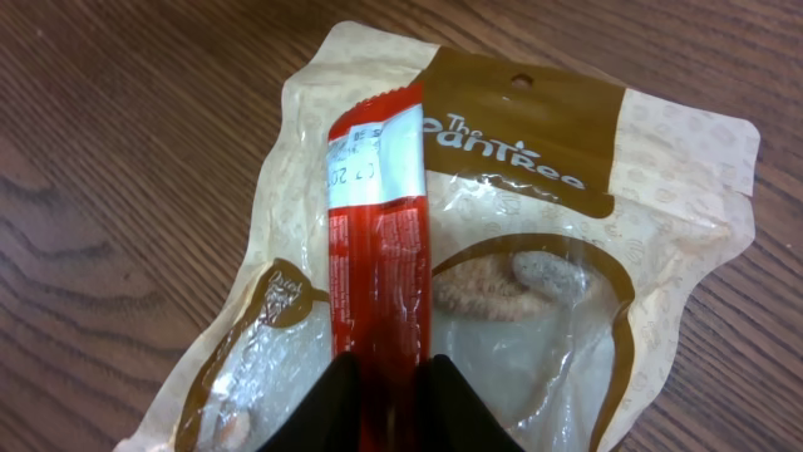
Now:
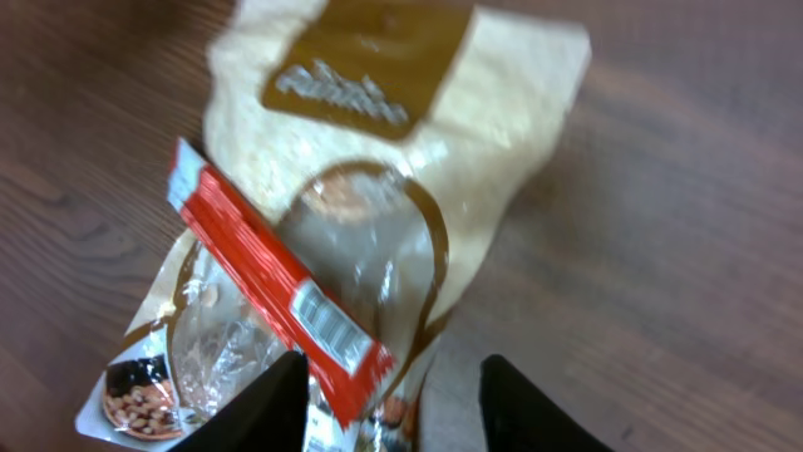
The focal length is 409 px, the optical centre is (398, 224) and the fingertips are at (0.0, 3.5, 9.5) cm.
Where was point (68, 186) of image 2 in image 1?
[63, 176]
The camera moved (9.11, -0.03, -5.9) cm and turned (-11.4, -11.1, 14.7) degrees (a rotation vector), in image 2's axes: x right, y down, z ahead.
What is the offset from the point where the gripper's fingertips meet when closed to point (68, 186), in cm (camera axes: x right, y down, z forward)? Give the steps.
Match in image 1: (63, 176)
Lens distortion: small
Corrected for the turn = (63, 176) rotated by (11.4, 11.1, -14.7) degrees = (162, 173)
Shift in x = 162 − 68 = 94 px
Pixels from centre = 162 − 398 = -236 px
Depth = (focal length × move right − pixels from centre × move ahead) / shift = (409 × 9.11 − (-236) × (-5.9)) / 94 = (3725.99 − 1392.4) / 94 = 2333.59 / 94 = 24.8 cm
Right of the camera ≈ -20.3 cm
Down from the camera ≈ -2.3 cm
Offset = (right, down, depth) − fingertips = (-20.3, -2.3, 24.8) − (0.0, 3.5, 9.5) = (-20.3, -5.8, 15.3) cm
Would the fingertips close on that exact spot? no
